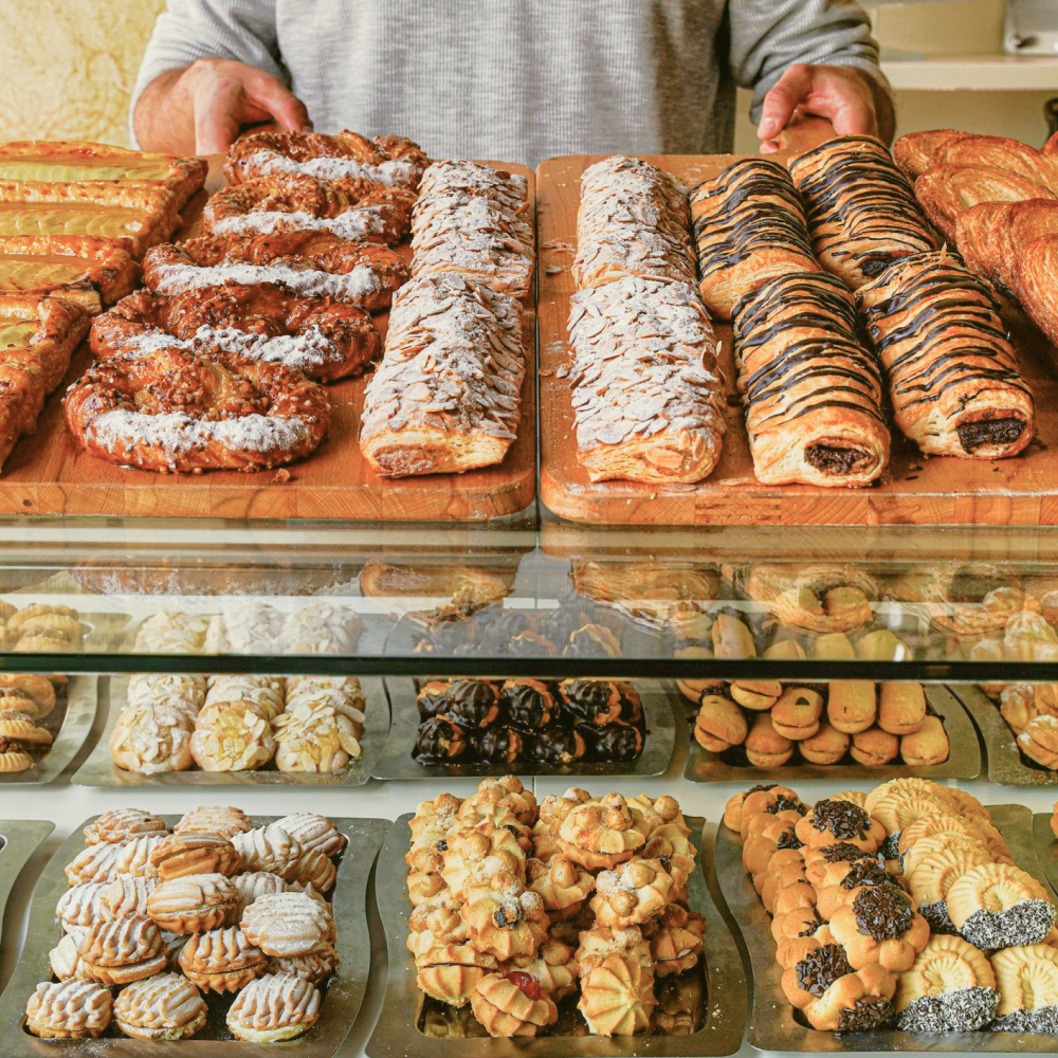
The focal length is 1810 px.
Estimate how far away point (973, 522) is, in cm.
85.9
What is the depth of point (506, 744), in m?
1.002
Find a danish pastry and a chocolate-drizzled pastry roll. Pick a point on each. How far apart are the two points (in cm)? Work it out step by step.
Danish pastry: at (197, 420), depth: about 88.2 cm
Chocolate-drizzled pastry roll: at (808, 384), depth: about 86.6 cm
Difference across the image: about 29.5 cm
Depth difference = 88.2 - 86.6 = 1.6 cm
Distance = sqrt(difference across the image^2 + depth difference^2) = sqrt(29.5^2 + 1.6^2) = 29.5 cm
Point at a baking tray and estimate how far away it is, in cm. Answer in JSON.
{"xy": [261, 778], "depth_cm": 100.4}
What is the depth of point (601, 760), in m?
1.000
